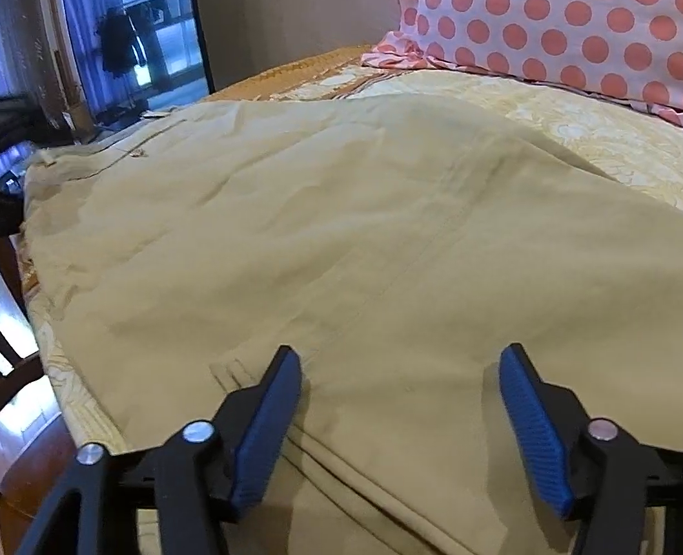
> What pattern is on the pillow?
Polka dots
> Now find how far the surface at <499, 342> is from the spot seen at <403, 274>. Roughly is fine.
Approximately 4 centimeters.
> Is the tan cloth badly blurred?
No, its seams and folds are fairly clear, though the image is a little soft.
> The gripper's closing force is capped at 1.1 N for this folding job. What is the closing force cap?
1.1 N
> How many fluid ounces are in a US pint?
There are 16 US fluid ounces in a US pint.
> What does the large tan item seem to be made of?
It seems to be made of woven fabric, possibly cotton.
